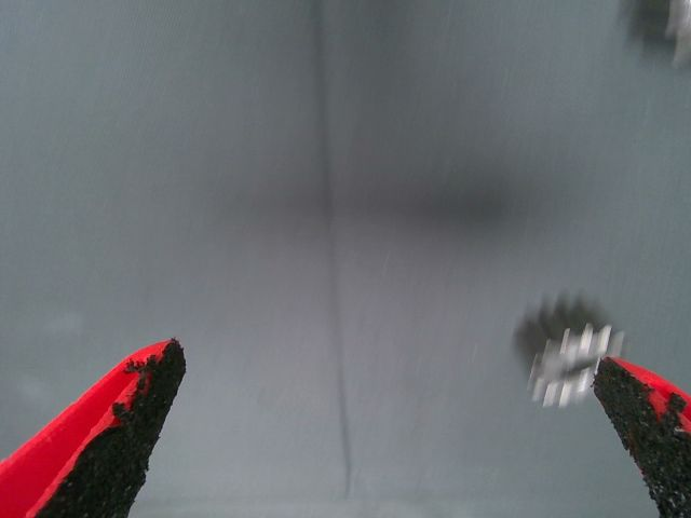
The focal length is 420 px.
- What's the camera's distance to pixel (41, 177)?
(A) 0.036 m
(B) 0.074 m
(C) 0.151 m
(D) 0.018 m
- (C) 0.151 m
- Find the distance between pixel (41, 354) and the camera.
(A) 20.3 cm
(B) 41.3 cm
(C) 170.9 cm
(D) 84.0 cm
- (A) 20.3 cm
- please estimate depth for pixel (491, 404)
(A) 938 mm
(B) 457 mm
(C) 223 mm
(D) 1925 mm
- (C) 223 mm
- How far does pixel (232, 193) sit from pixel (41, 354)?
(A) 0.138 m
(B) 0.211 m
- (A) 0.138 m
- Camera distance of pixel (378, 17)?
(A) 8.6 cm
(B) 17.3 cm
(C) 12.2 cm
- (C) 12.2 cm
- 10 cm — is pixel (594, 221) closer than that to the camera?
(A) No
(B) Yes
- (A) No
